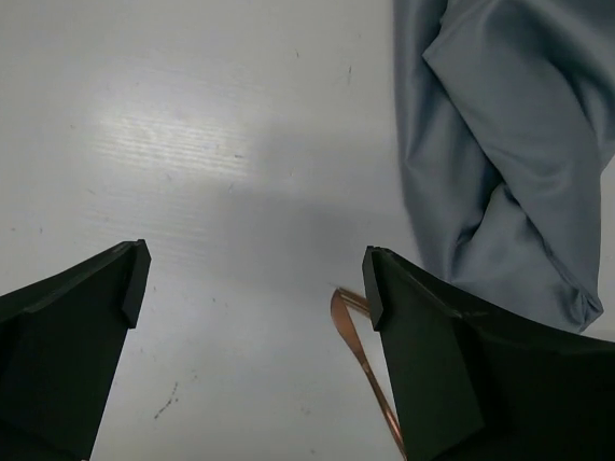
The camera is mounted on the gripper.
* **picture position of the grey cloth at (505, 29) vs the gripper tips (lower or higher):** higher
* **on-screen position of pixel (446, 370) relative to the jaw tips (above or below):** below
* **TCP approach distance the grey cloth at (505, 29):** 202 mm
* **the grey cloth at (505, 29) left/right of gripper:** right
